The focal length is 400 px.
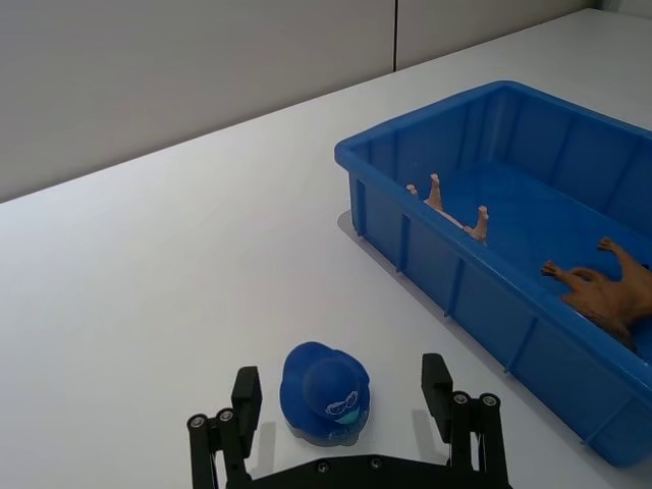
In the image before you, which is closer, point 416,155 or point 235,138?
point 416,155

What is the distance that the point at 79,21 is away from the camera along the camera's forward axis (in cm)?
34.2

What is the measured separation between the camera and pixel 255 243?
0.317 meters

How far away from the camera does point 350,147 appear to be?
274 millimetres

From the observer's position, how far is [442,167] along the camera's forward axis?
33.9 centimetres

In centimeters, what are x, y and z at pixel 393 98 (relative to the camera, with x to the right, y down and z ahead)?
(8.1, -17.1, 48.8)

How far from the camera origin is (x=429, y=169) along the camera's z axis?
33.1cm

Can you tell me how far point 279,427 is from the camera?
0.216 m

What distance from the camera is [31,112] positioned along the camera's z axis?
1.168 ft

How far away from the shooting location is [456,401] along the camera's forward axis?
0.155m

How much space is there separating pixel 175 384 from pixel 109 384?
0.040m

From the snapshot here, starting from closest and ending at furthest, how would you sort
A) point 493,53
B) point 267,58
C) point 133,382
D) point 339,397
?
point 339,397
point 133,382
point 267,58
point 493,53

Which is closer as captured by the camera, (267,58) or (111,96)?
(111,96)

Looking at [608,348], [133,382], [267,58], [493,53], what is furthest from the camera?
[493,53]

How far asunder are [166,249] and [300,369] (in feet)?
0.546

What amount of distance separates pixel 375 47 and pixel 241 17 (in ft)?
0.606

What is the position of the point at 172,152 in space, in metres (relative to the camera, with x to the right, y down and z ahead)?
(-0.162, -0.090, 0.418)

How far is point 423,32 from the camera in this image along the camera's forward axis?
0.545m

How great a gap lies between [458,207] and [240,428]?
0.241 meters

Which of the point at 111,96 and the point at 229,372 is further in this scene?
the point at 111,96

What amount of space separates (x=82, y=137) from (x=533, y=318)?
41.5 centimetres

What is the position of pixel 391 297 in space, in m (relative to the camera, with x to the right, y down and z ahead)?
(0.043, 0.040, 0.272)

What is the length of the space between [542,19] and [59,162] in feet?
2.403
